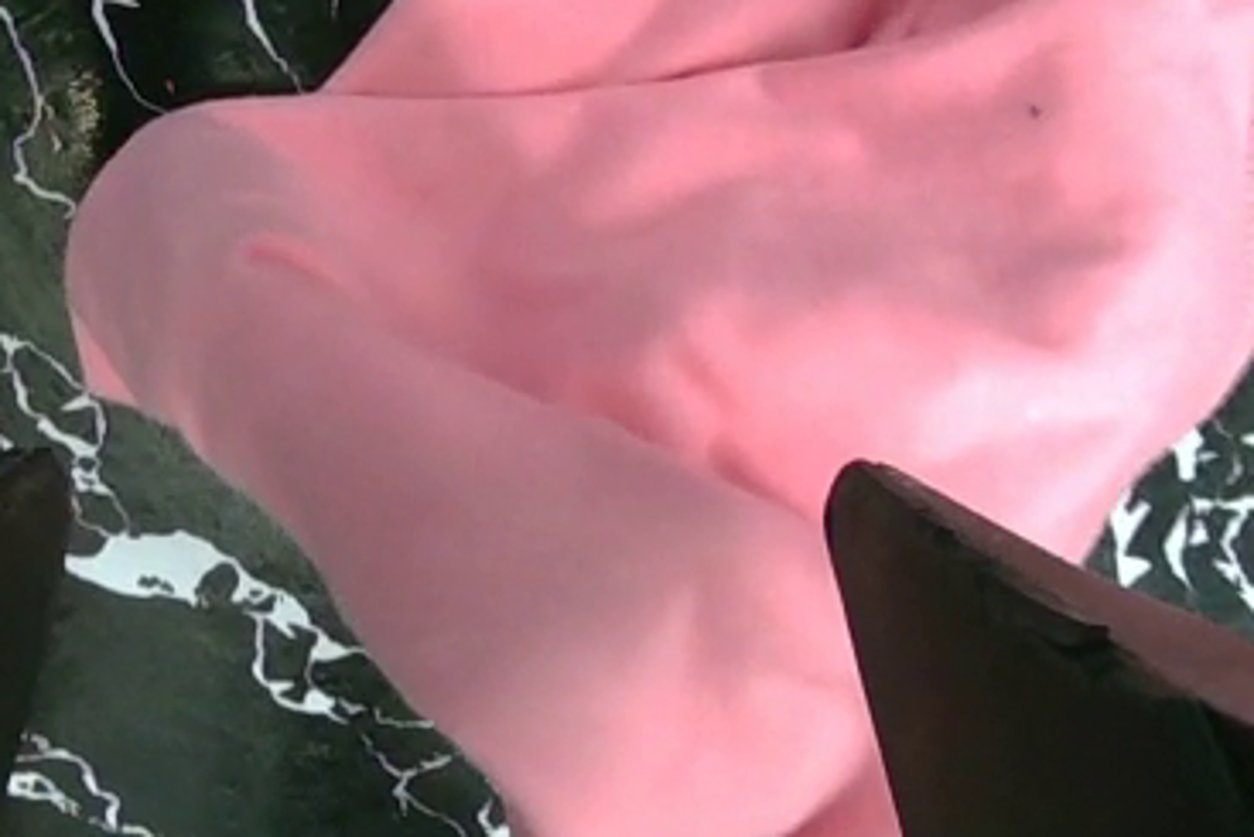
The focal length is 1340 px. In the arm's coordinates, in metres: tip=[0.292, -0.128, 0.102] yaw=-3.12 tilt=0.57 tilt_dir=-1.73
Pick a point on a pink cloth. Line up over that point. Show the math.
Pink cloth: pixel (838, 278)
Where the gripper would land: (436, 442)
Error right in the picture ≈ 0.060 m
Error up in the picture ≈ 0.013 m
Picture right, in the arm's axes = (cos(yaw), sin(yaw)) = (cos(-3.12), sin(-3.12)) = (-1.000, -0.022)
Picture up, in the arm's axes = (-sin(yaw), cos(yaw)) = (0.022, -1.000)
Move = error right × picture right + error up × picture up = 0.060 × (-1.000, -0.022) + 0.013 × (0.022, -1.000) = (-0.060, -0.014) m
New position = tip + move = (0.292, -0.128) + (-0.060, -0.014) = (0.232, -0.142) m
Length of the move = √((-0.060)² + (-0.014)²) = 0.062 m
Lined up to begin with (within 0.02 m)? 0.062 ≥ 0.02, so no
